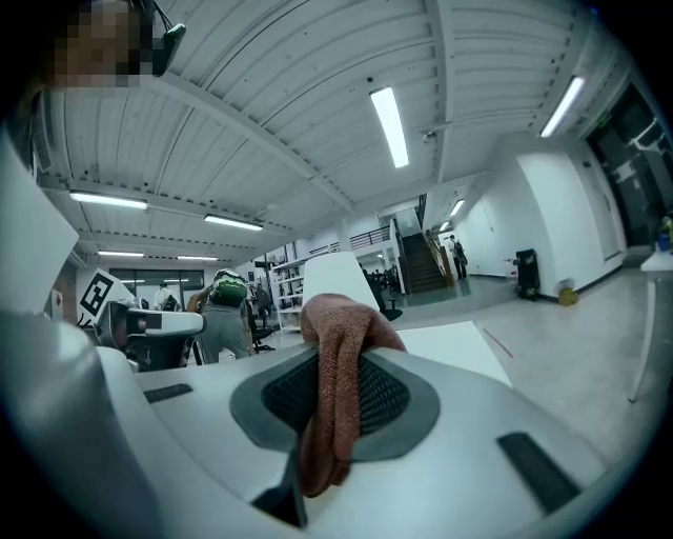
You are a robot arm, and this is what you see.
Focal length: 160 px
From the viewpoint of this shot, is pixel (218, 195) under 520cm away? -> Yes.
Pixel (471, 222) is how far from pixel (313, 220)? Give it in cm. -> 463.7cm.
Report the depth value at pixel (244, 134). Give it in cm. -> 123.3cm.
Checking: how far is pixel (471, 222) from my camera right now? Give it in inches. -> 150.2in.
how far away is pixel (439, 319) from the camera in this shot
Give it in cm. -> 263.9cm.
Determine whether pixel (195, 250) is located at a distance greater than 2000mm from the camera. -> Yes.
